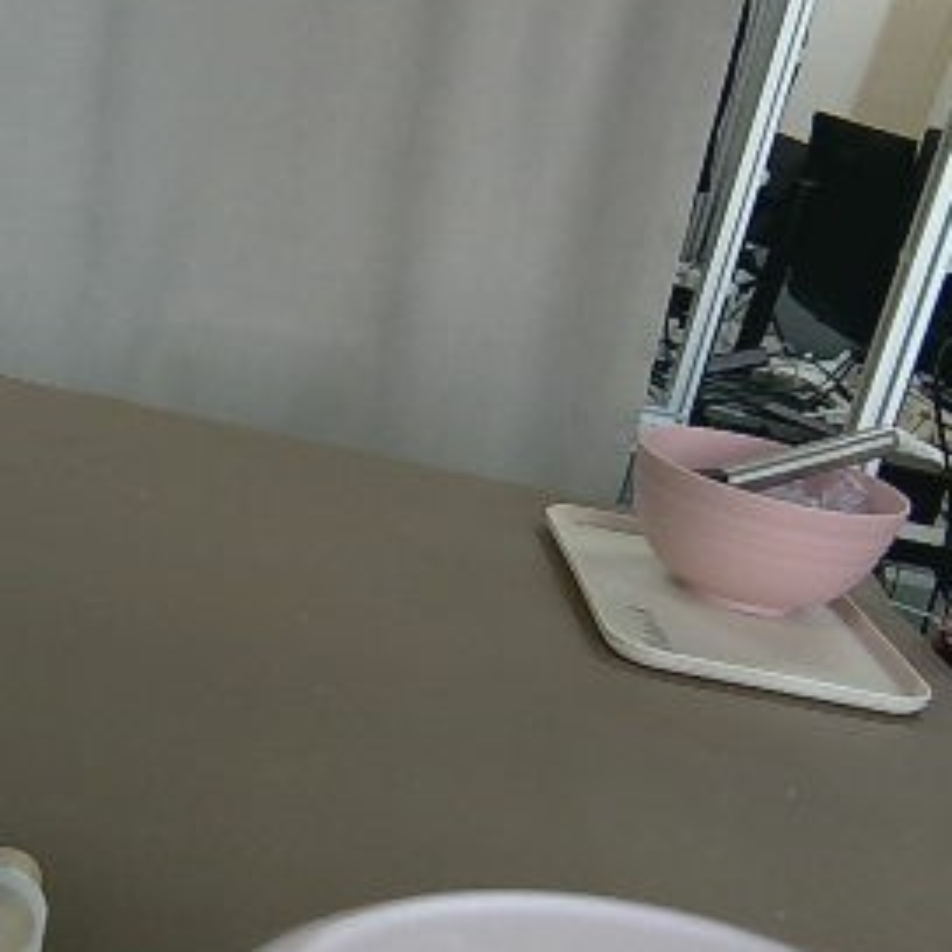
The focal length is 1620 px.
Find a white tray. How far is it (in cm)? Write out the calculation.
Location: (820, 652)
Edge pixels: (571, 565), (924, 700)
Span in the image = sqrt((924 - 571)^2 + (700 - 565)^2) = 378 px
Actual span: about 25.4 cm
Depth = focal length * actual span / span in the image = 1620 * 25.4 / 378 = 108.9 cm
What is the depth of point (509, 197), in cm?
189.5
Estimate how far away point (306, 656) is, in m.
0.91
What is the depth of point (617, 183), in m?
1.90
